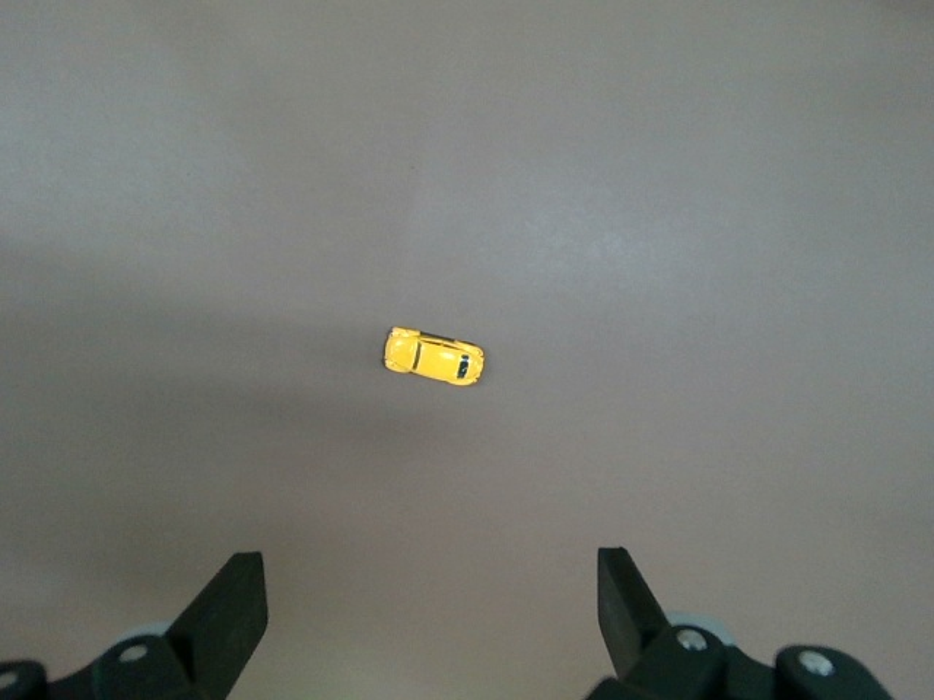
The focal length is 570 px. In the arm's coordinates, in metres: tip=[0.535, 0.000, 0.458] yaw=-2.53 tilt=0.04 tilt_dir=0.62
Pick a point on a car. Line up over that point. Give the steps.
Car: pixel (434, 356)
Going straight down, the gripper lands at: (474, 360)
Gap right in the image ≈ -0.042 m
Gap up in the image ≈ 0.005 m
Image right, in the arm's axes = (cos(yaw), sin(yaw)) = (cos(-2.53), sin(-2.53)) = (-0.819, -0.574)
Image up, in the arm's axes = (-sin(yaw), cos(yaw)) = (0.574, -0.819)
Move = gap right × image right + gap up × image up = -0.042 × (-0.819, -0.574) + 0.005 × (0.574, -0.819) = (0.037, 0.020) m
Target = tip + move = (0.535, 0.000) + (0.037, 0.020) = (0.572, 0.020) m
Distance to move = √(0.037² + 0.020²) = 0.042 m
Already lined up (within 0.02 m)? 0.042 ≥ 0.02, so no
